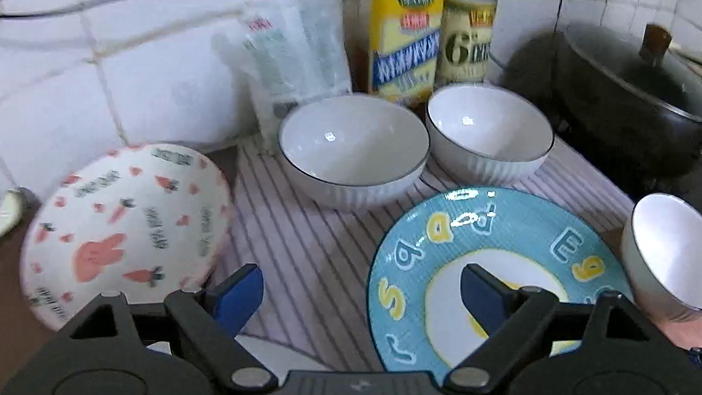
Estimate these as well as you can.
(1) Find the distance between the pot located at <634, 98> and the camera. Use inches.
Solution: 12.3 inches
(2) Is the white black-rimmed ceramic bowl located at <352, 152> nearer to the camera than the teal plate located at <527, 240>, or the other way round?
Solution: the teal plate
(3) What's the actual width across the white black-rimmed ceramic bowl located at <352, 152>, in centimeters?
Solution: 12.4 centimeters
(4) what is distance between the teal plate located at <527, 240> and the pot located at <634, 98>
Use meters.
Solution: 0.210 meters
